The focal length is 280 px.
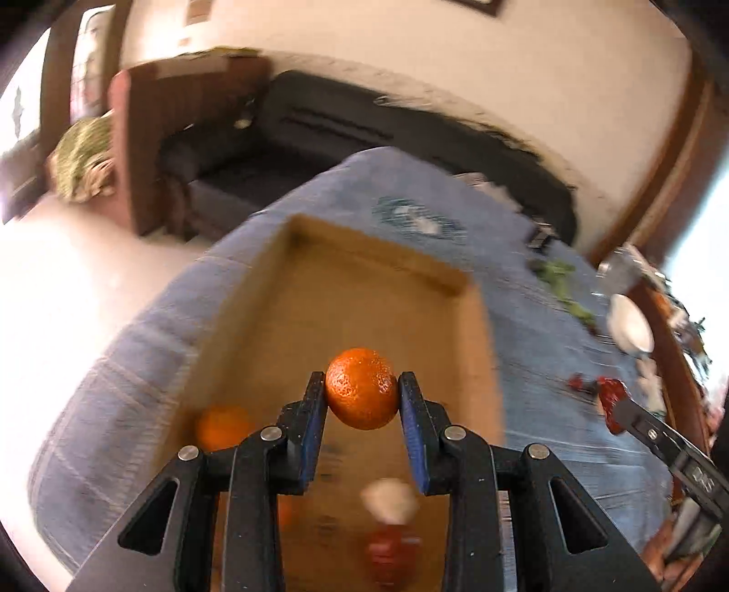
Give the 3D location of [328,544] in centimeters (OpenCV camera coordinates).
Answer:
(-2.1, 14.3, 12.3)

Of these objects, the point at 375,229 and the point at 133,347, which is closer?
the point at 133,347

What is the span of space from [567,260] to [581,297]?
14.6cm

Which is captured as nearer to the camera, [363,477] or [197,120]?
[363,477]

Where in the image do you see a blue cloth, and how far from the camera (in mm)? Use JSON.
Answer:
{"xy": [547, 319], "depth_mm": 355}

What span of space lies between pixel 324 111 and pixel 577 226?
1574mm

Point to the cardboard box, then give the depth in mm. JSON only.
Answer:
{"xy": [365, 256], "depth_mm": 285}

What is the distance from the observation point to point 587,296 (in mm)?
485

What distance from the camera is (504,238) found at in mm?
492

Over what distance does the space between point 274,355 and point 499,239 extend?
18.10 inches

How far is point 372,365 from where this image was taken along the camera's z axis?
112 mm

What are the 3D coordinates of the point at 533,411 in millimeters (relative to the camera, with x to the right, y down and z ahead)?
(179, 110, 241)

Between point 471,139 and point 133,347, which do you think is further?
point 471,139

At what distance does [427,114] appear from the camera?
1.09 meters

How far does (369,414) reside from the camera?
104mm

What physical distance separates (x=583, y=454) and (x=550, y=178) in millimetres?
1380

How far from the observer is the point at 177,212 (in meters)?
1.10

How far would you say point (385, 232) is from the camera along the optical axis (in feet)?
1.19

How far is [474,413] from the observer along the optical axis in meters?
0.20
